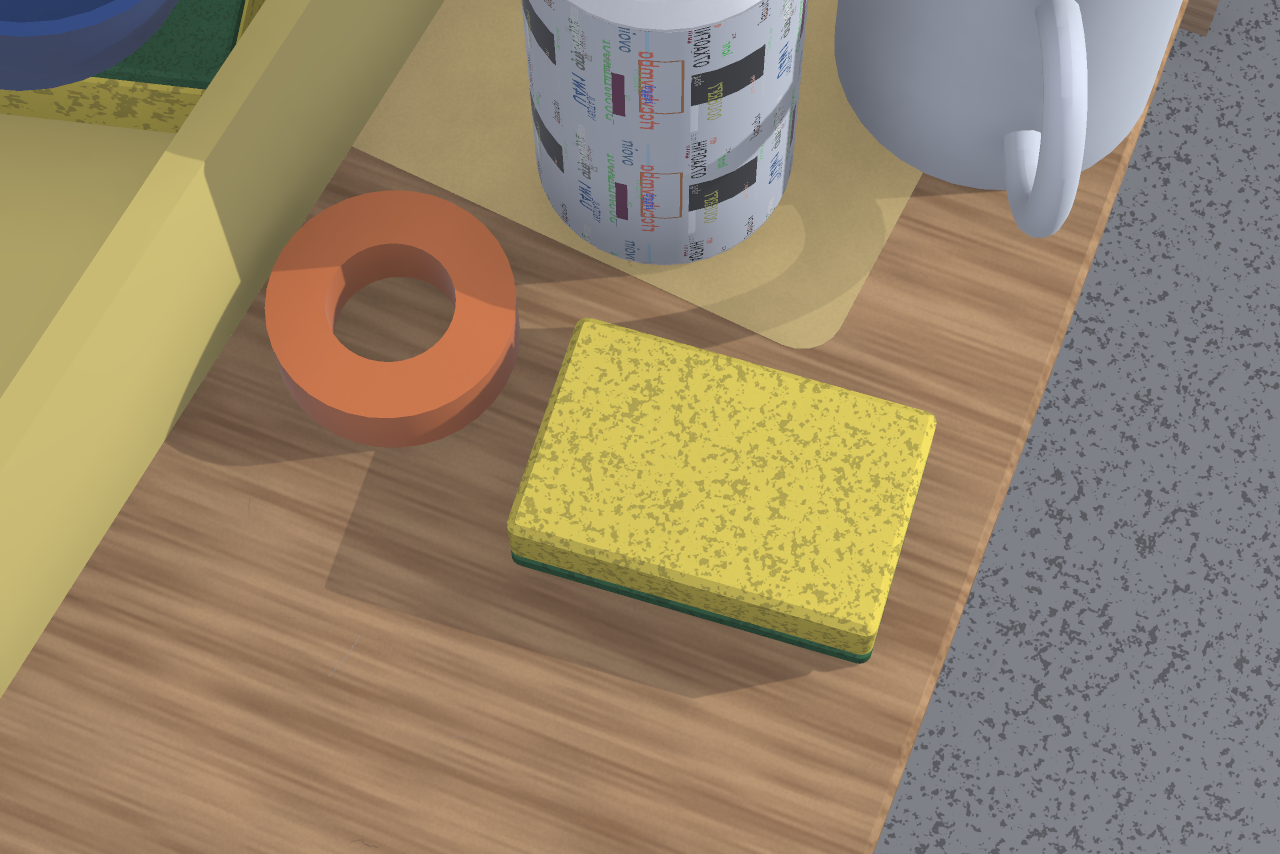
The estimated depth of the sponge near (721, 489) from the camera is 61.6 cm.
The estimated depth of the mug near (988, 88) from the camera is 62.7 cm.
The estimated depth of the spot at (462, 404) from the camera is 63.7 cm.
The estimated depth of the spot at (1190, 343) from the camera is 155.6 cm.
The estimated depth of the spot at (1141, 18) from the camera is 60.9 cm.
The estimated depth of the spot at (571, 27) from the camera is 56.8 cm.
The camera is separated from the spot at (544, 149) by 64.3 cm.
